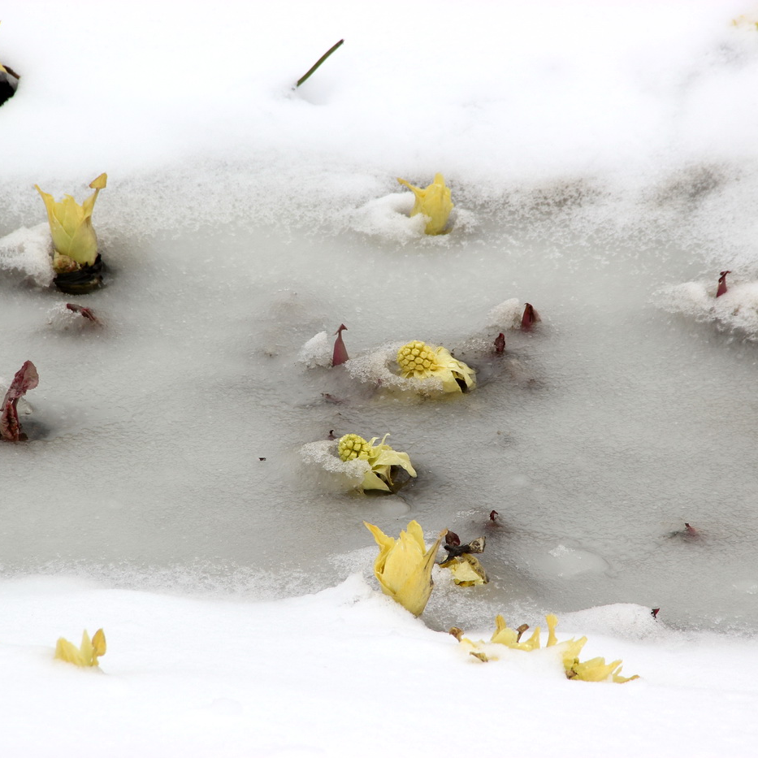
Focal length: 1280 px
Operator: Please report the distance between the lens and the surface at x=704, y=337. Measure in centimeters.
Robot: 84.6cm
Operator: If I drew a straight line from the surface at x=271, y=443 to the dark plant debris at x=11, y=402, how long would it be? Measure in centimeters.
Robot: 15.2cm
Operator: Compare the surface at x=217, y=96 with the dark plant debris at x=11, y=402: which one is closer to the camera?
Robot: The dark plant debris at x=11, y=402
